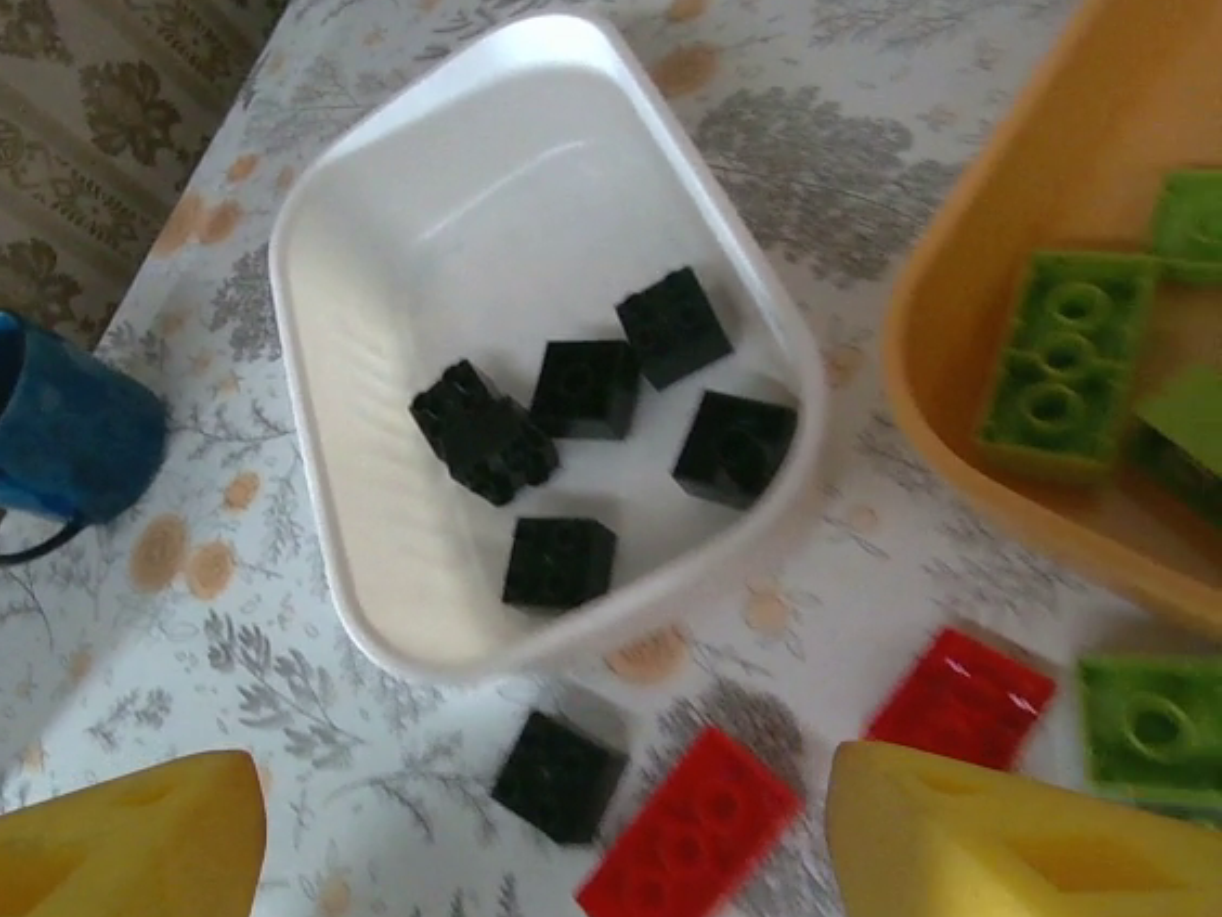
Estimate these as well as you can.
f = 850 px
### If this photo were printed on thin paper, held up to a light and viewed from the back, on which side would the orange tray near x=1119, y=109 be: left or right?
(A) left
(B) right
A

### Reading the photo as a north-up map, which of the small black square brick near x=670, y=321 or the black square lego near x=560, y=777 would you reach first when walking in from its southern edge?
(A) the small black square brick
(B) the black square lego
B

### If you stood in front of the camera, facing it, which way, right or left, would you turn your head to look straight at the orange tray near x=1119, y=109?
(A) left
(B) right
A

